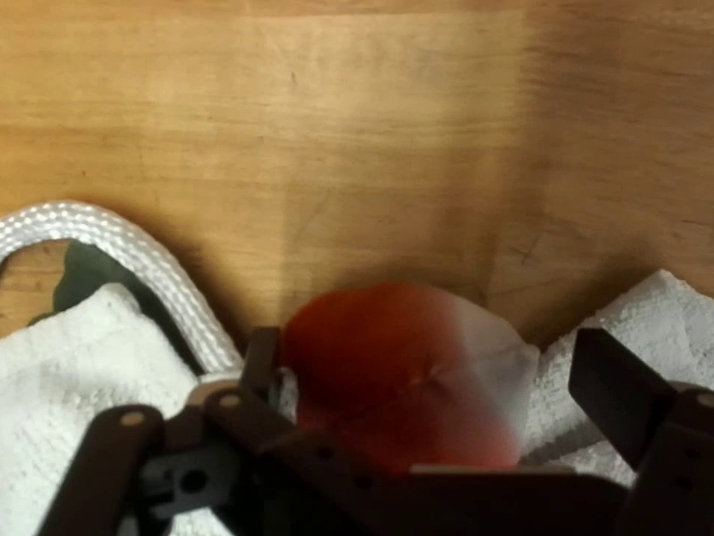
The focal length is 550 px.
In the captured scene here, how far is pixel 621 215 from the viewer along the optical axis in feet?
0.597

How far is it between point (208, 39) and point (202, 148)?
0.036m

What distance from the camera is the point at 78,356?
0.616 feet

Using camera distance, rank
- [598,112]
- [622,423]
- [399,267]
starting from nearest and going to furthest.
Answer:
[622,423] → [598,112] → [399,267]

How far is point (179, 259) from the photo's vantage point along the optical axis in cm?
20.6

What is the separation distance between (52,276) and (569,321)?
0.654 ft

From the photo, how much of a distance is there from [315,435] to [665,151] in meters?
0.147

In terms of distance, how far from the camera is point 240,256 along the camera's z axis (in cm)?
20.3

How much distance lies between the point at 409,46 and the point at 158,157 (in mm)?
97

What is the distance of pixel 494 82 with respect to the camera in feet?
0.576

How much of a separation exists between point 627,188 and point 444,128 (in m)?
0.061

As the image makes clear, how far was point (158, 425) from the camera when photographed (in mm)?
101

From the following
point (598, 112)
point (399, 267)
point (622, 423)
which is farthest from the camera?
point (399, 267)

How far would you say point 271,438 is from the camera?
96 mm

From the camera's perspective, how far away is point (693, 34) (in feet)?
0.543

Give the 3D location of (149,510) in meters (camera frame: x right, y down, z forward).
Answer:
(-0.038, 0.045, 0.098)

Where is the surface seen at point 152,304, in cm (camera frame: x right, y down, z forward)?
(-7.6, 1.4, 19.8)

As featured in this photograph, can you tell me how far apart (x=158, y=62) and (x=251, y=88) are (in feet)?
0.113

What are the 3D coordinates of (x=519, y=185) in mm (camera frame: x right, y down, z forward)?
(53, -27, 183)

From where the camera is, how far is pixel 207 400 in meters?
0.110

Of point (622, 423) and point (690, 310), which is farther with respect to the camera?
point (690, 310)

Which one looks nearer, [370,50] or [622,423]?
[622,423]

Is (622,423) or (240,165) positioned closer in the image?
(622,423)
